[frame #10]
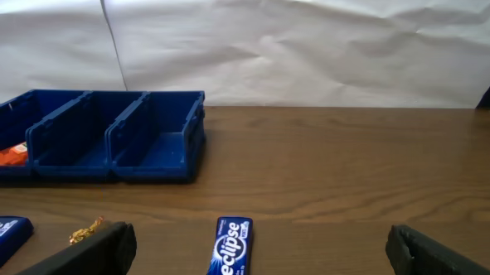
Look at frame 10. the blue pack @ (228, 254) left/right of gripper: left
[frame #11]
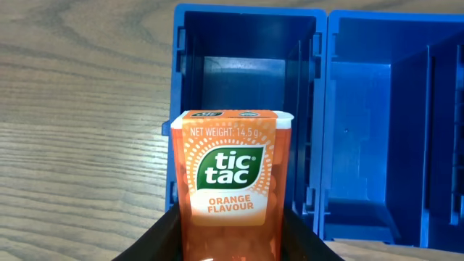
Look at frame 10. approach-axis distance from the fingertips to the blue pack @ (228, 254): 9.8 cm
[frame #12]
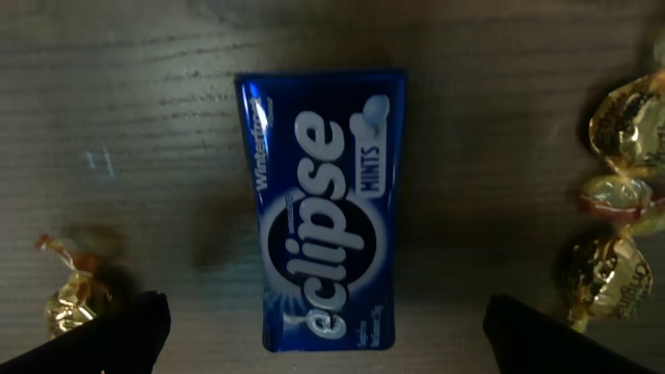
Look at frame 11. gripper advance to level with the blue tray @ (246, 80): 15.1 cm
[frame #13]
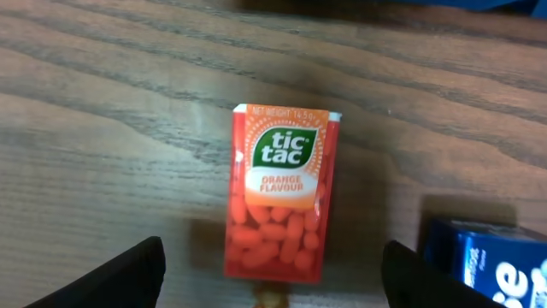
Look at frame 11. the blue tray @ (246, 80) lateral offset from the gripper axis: right: 0.9 cm
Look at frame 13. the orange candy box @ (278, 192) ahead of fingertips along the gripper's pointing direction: 1.2 cm
